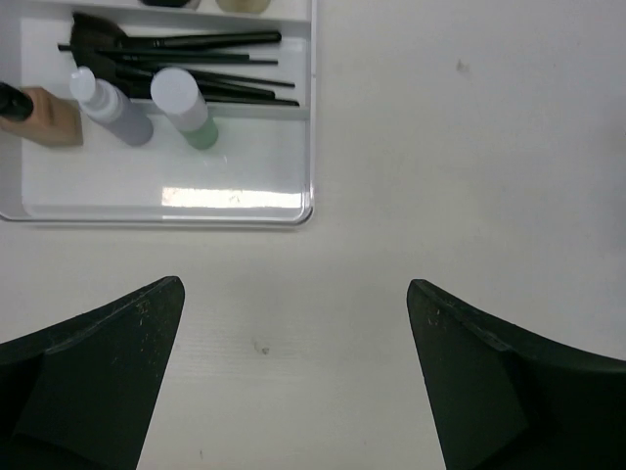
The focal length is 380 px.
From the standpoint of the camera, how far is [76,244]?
0.35m

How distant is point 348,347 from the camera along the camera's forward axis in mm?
388

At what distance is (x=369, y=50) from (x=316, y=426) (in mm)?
384

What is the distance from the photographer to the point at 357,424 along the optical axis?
39.1 centimetres

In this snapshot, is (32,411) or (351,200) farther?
(351,200)

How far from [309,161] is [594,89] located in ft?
1.09

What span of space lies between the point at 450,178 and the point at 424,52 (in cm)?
13.3

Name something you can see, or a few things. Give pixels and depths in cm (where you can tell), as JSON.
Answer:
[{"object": "white tray", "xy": [245, 177], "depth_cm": 36.8}, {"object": "tan compact", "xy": [244, 4]}, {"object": "grey bottle", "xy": [110, 106], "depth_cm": 27.0}, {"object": "green-white bottle", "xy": [186, 106], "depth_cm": 24.7}, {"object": "dark pot", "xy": [168, 2]}, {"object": "beige bottle", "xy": [50, 117], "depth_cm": 29.3}]

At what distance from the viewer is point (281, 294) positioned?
378 mm

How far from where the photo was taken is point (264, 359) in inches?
14.85

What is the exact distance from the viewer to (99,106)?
0.863 feet

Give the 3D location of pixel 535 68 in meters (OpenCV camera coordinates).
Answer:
(0.244, -0.187, 0.408)

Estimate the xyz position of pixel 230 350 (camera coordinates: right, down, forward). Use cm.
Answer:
(-7.7, 10.6, 37.3)

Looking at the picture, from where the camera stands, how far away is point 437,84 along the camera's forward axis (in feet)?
1.29

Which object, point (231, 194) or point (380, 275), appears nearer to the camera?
point (231, 194)

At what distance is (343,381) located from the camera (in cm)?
38.8

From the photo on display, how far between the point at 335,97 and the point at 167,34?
167 millimetres

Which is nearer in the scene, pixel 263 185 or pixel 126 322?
pixel 126 322
